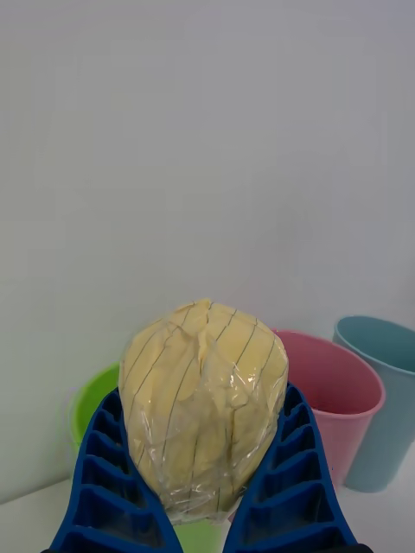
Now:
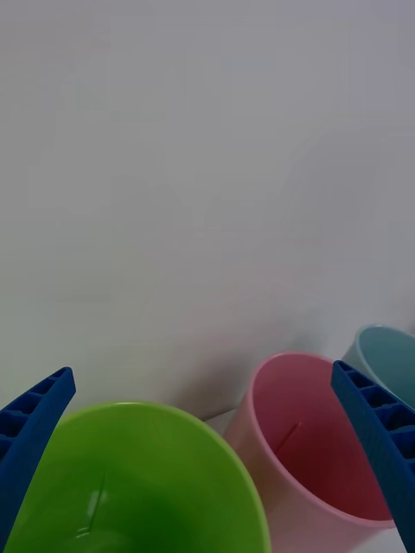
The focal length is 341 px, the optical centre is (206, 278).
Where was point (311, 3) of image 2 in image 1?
[248, 98]
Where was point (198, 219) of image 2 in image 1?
[199, 238]
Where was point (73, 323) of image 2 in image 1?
[121, 317]
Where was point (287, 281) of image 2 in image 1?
[278, 285]
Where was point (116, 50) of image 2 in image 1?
[136, 141]
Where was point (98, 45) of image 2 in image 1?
[126, 140]
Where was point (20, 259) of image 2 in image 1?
[86, 269]
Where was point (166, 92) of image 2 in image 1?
[166, 159]
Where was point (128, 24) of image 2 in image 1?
[141, 127]
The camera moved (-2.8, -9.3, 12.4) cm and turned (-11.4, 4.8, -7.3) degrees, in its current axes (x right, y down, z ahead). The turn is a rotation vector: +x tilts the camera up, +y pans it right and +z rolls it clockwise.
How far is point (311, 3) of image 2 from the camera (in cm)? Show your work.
Same point in image 1: (248, 98)
Lens distortion: small
Corrected for the turn = (248, 98) rotated by (11.4, -4.8, 7.3) degrees = (253, 9)
Shift in x = 253 − 311 = -58 px
Pixels from centre = 253 − 206 = 47 px
Depth = (focal length × move right − pixels from centre × move ahead) / shift = (341 × (-2.8) − 47 × 12.4) / (-58) = (-954.8 − 582.8) / (-58) = -1537.6 / (-58) = 26.5 cm
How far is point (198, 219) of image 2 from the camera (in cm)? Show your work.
Same point in image 1: (199, 238)
Lens distortion: small
Corrected for the turn = (199, 238) rotated by (11.4, -4.8, 7.3) degrees = (179, 164)
Shift in y = 164 − 219 = -55 px
Pixels from centre = 164 − 278 = -114 px
Depth = (focal length × move down − pixels from centre × move ahead) / shift = (341 × (-9.3) − (-114) × 12.4) / (-55) = (-3171.3 − (-1413.6)) / (-55) = -1757.7 / (-55) = 32.0 cm
